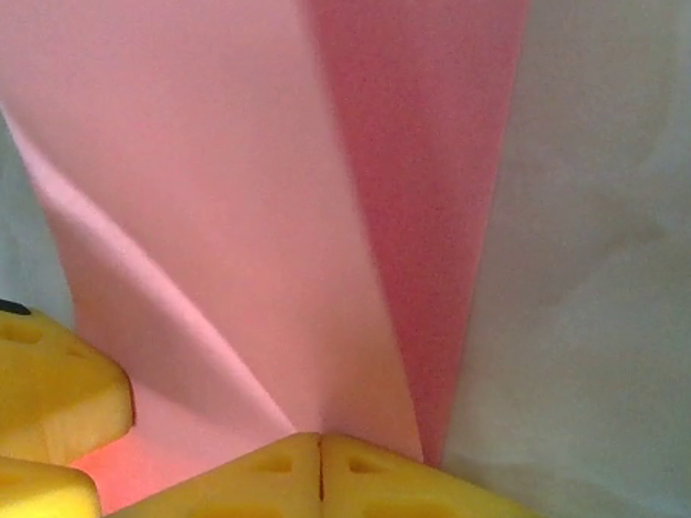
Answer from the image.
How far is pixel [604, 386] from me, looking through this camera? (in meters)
0.07 m.
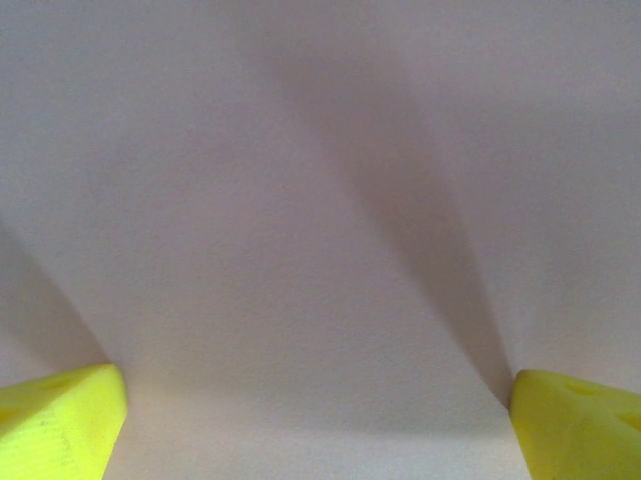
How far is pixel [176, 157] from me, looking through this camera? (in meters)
0.08 m.
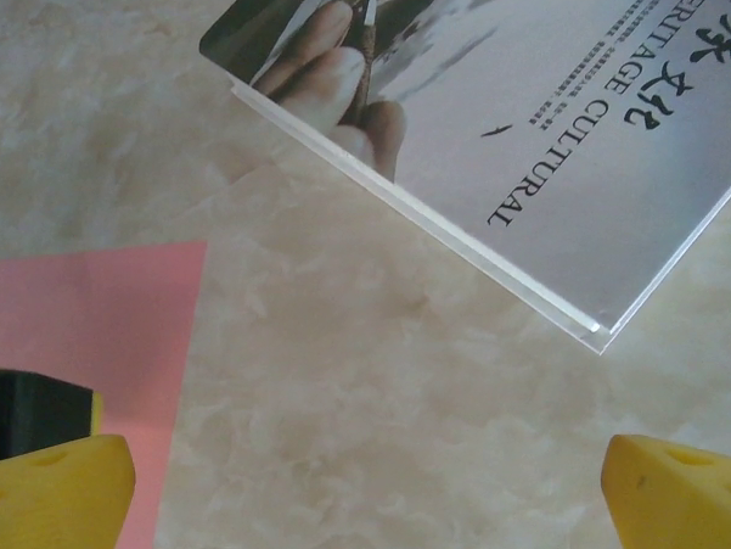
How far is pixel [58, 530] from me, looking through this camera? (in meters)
0.07 m.
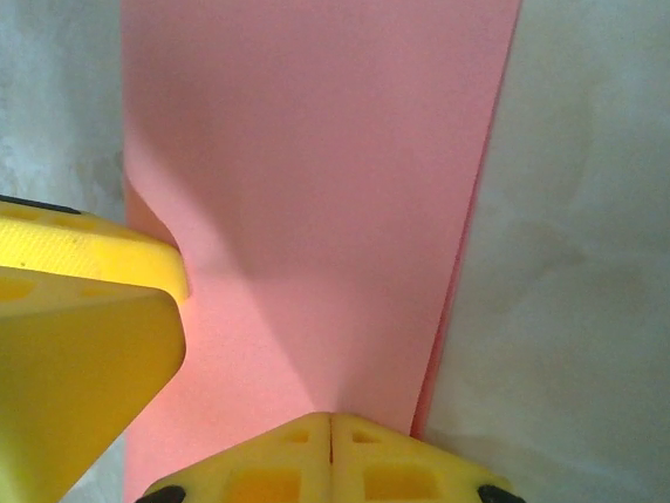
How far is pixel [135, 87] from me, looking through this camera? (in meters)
0.13 m.
